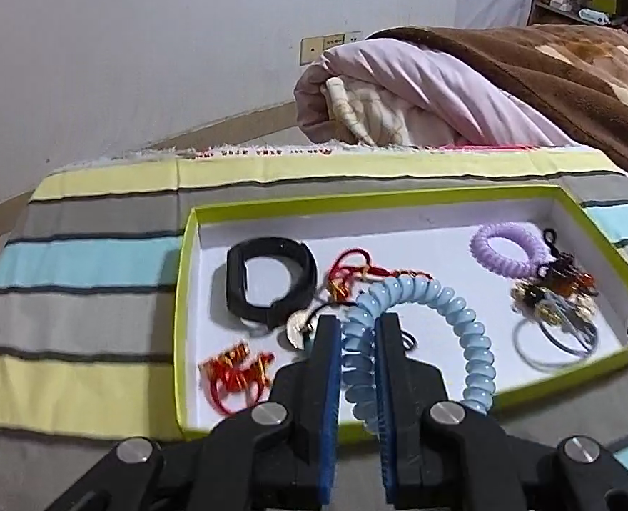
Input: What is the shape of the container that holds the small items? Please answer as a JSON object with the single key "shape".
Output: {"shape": "rectangular"}
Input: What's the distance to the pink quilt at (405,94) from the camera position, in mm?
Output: 585
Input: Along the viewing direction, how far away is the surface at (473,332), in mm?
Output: 132
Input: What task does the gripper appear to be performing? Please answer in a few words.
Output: Handling a light blue coiled hair tie
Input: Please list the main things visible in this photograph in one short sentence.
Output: The photograph shows a gripper, a green-rimmed white tray, light blue and purple coil ties, a black band, red corded trinkets, a striped cloth and some bedding.
